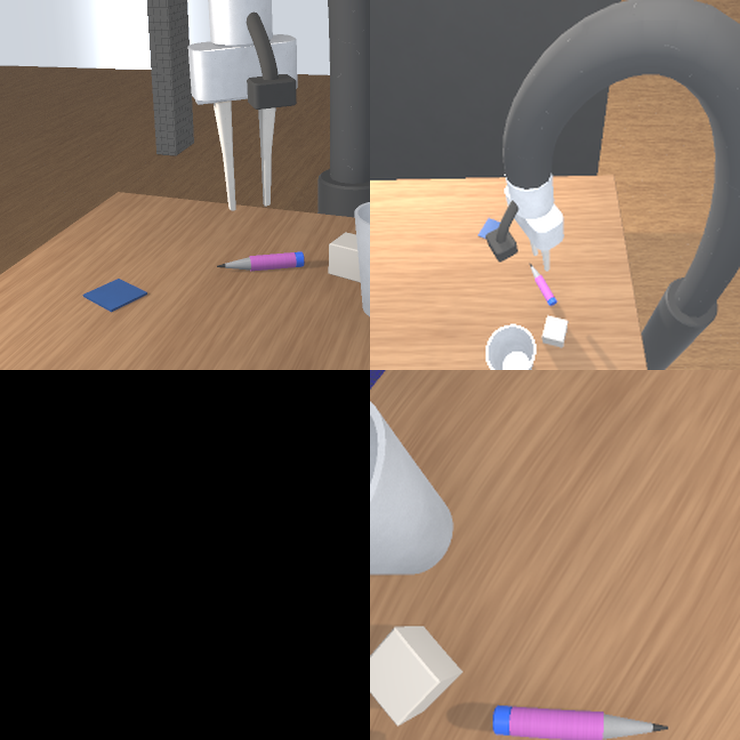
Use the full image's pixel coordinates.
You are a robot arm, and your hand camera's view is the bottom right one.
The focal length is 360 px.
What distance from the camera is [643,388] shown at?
0.684ft

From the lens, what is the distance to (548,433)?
206 millimetres

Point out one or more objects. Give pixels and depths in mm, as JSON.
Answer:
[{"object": "cube", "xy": [408, 673], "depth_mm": 153}, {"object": "marker", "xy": [565, 724], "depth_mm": 161}]

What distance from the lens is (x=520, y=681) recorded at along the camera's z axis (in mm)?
182

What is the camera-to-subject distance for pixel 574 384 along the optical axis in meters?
0.212

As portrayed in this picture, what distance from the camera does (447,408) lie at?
0.710 ft
